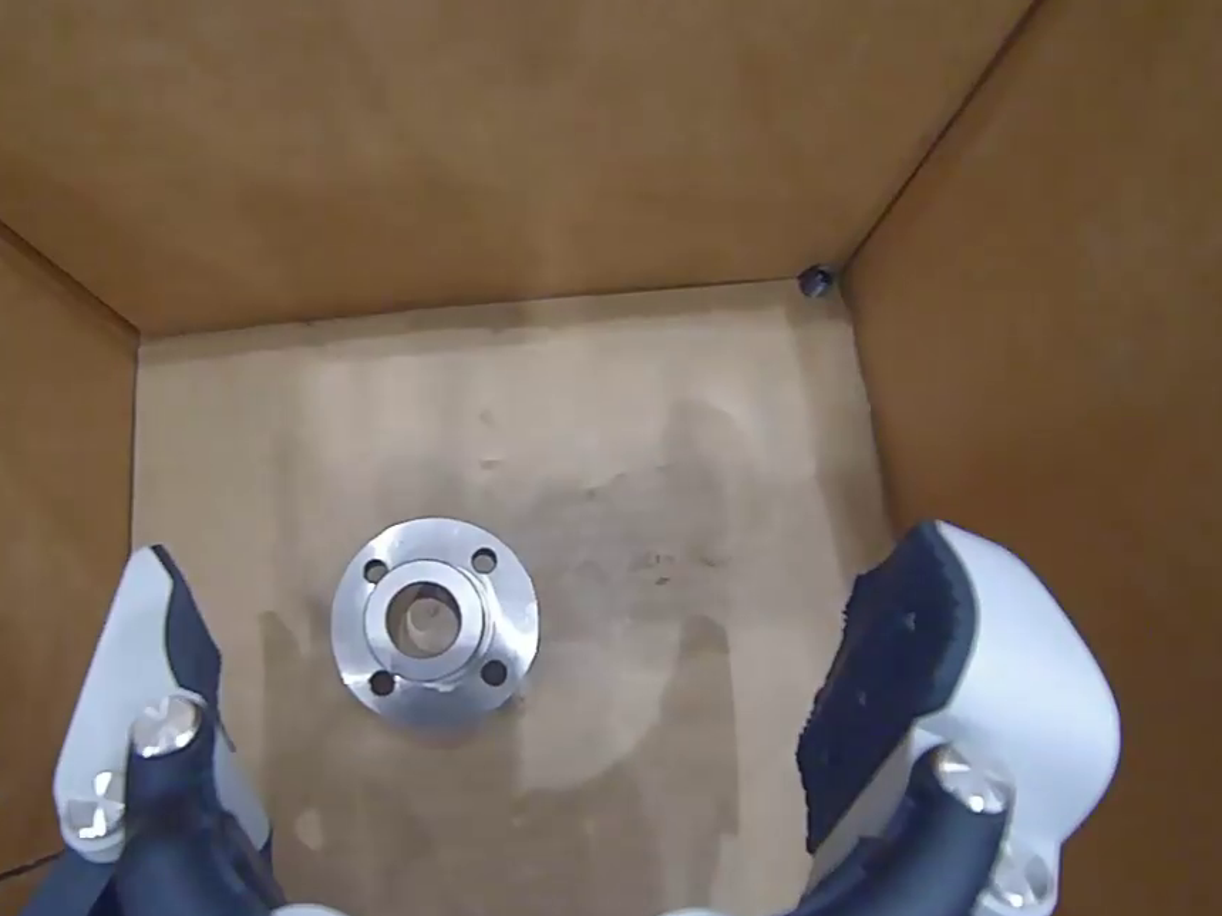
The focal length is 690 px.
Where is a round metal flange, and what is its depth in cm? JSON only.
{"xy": [434, 612], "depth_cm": 18.9}
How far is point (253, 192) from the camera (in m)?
0.151
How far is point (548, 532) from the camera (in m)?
0.191
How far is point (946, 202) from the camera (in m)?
0.147
